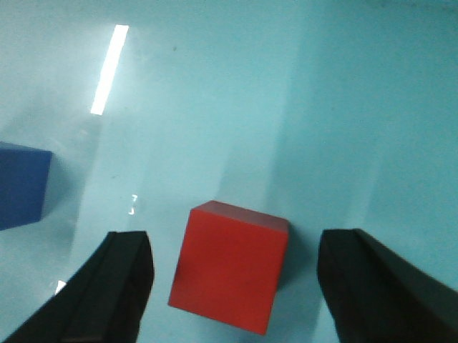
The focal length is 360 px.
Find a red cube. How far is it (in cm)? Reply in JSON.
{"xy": [230, 271], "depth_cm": 12.0}
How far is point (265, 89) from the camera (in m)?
0.155
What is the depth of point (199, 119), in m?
0.159
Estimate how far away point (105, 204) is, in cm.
16.3
